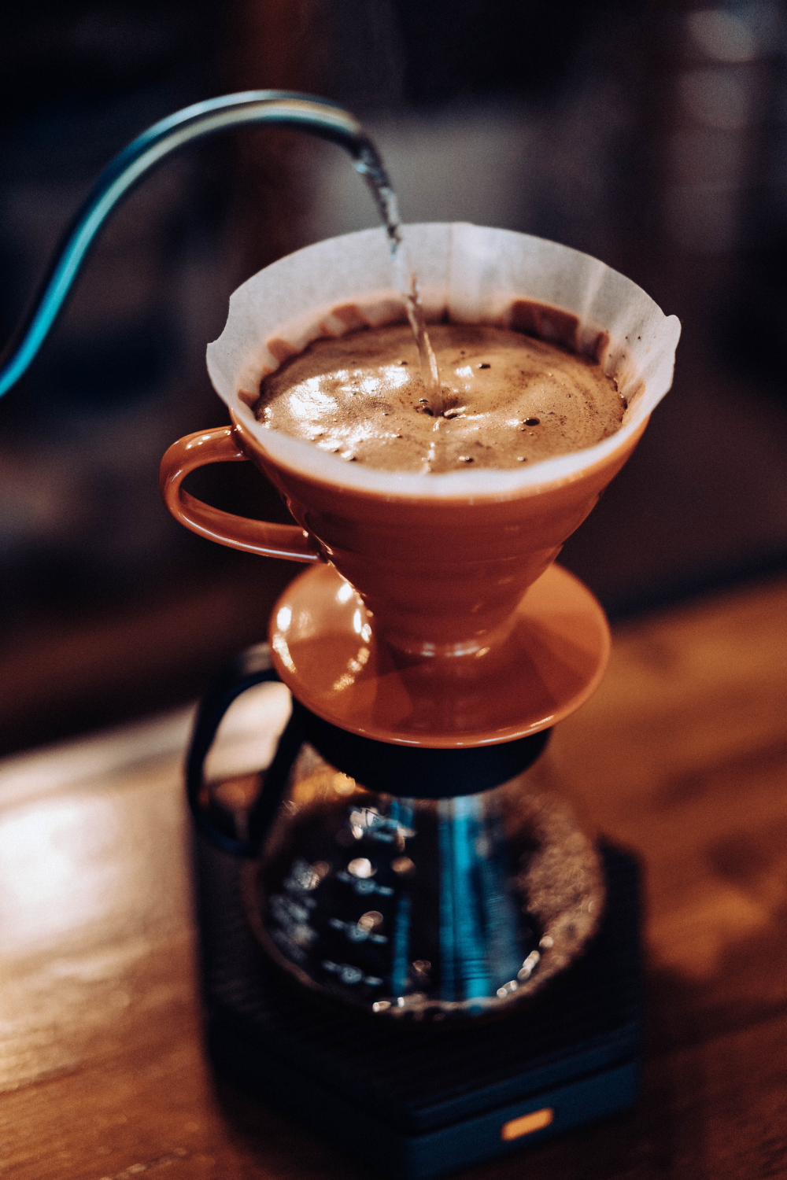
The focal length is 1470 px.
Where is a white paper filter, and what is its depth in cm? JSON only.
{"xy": [459, 294], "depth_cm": 40.7}
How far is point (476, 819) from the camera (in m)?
0.456
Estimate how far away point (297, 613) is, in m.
0.438
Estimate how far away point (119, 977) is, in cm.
47.5
